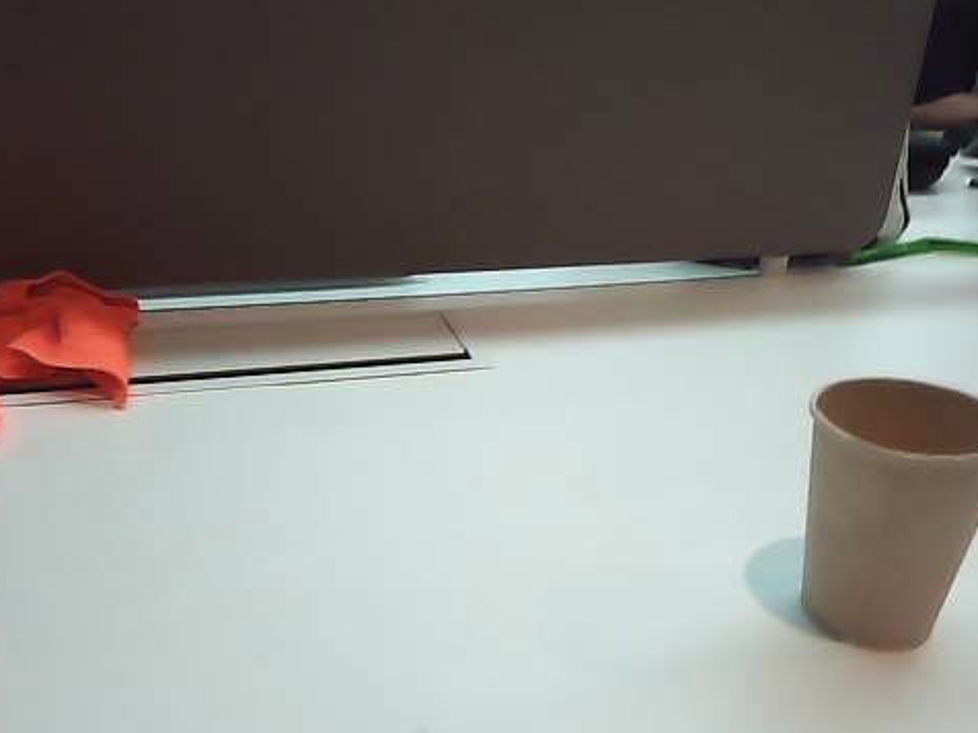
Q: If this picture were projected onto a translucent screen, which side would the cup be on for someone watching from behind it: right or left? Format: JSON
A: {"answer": "left"}
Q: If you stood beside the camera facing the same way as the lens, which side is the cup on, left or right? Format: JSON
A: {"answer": "right"}
